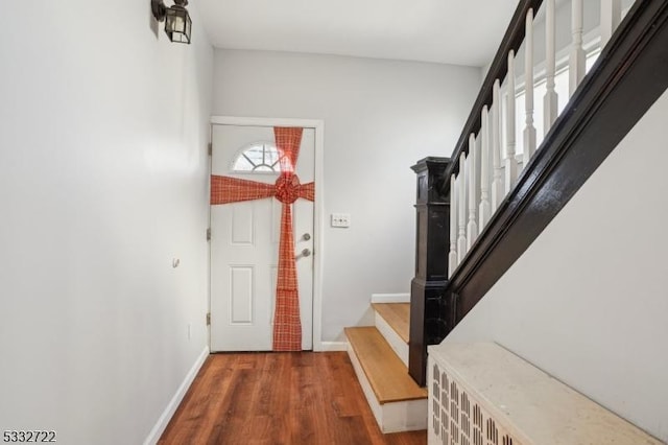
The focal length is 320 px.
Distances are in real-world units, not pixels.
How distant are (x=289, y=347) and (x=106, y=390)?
1640mm

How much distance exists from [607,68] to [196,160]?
2.29m

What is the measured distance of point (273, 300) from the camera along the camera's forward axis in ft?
8.89

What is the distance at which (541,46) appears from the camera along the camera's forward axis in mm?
2355

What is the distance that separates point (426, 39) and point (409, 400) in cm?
258

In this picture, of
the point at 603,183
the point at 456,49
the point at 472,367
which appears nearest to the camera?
the point at 603,183

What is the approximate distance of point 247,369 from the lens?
2400mm

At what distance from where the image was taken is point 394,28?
94.3 inches

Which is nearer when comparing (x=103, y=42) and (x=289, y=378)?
(x=103, y=42)

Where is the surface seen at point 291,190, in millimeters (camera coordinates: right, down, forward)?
(-360, -271, 2689)

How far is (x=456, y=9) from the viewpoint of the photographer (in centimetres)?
219

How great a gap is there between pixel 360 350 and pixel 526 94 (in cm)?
187

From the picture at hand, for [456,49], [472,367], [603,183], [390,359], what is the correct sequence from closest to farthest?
[603,183] → [472,367] → [390,359] → [456,49]

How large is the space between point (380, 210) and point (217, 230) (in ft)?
4.67

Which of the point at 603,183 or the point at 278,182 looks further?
the point at 278,182

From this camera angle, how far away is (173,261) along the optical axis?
1.88 m

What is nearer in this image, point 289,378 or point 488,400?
point 488,400

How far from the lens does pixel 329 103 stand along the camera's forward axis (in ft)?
9.09

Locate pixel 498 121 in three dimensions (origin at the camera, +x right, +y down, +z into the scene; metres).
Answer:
(0.71, -0.44, 1.37)

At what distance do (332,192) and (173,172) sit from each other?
4.30 ft

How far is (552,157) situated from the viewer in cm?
105

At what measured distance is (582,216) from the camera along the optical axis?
0.94 m

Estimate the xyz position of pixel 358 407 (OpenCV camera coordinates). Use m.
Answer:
(0.15, 1.13, 1.92)
